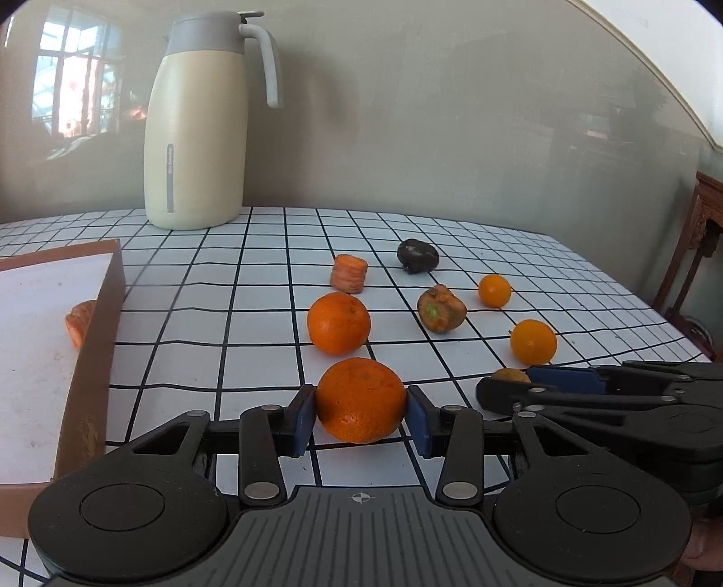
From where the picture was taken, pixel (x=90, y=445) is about 0.100 metres away.
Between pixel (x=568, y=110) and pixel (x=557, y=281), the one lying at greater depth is pixel (x=568, y=110).
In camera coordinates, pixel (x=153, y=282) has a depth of 0.254 metres.
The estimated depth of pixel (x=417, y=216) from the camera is 0.536 metres.
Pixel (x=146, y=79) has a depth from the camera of 0.341 metres.
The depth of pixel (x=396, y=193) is 0.545 metres.
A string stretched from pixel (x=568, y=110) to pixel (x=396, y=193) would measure 0.427 metres.
